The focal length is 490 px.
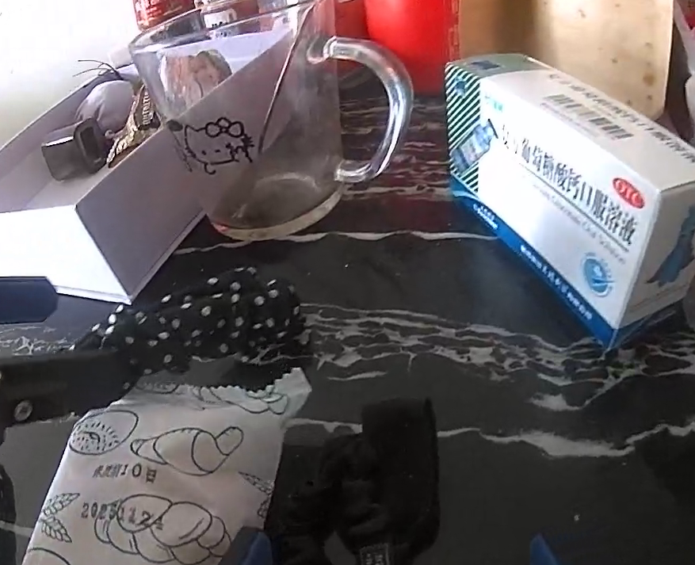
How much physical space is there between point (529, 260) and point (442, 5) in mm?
204

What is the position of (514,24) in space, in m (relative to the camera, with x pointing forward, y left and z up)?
(0.294, -0.107, 0.188)

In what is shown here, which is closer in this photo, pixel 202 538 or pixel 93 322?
pixel 202 538

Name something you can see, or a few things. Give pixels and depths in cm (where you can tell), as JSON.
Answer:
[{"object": "black bow hair tie", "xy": [379, 557]}, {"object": "snack packet", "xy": [149, 494], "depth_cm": 10.5}]

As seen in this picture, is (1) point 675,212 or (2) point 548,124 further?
(2) point 548,124

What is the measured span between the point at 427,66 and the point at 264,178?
0.183 meters

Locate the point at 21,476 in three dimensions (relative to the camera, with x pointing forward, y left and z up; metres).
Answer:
(0.164, 0.143, -0.071)

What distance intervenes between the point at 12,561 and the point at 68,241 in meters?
0.141

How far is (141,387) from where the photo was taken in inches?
5.69

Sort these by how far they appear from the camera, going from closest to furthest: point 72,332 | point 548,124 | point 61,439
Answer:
point 548,124
point 61,439
point 72,332

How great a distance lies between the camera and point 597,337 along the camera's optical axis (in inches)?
6.47

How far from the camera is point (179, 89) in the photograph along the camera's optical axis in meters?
0.176

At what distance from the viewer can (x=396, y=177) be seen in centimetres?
26.1

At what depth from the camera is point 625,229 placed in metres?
0.132

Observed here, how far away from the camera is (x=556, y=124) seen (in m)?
0.147

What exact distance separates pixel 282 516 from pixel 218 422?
0.034m

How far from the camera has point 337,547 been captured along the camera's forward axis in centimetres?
12.6

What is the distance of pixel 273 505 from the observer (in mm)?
135
